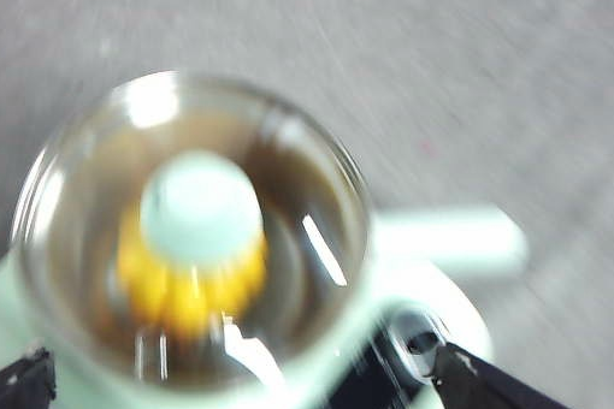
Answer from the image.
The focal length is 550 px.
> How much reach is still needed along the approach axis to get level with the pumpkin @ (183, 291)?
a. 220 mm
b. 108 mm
b
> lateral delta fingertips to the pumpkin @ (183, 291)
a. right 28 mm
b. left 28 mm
b
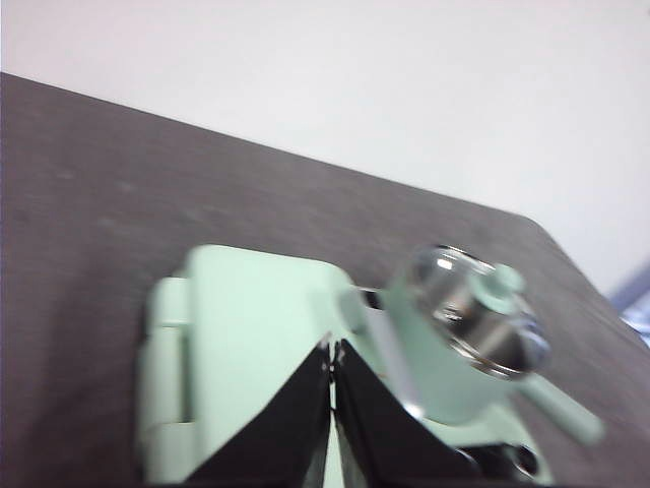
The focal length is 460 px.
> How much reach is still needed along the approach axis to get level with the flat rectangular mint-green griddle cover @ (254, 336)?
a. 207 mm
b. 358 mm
a
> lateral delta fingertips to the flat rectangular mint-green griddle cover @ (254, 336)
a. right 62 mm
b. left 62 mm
b
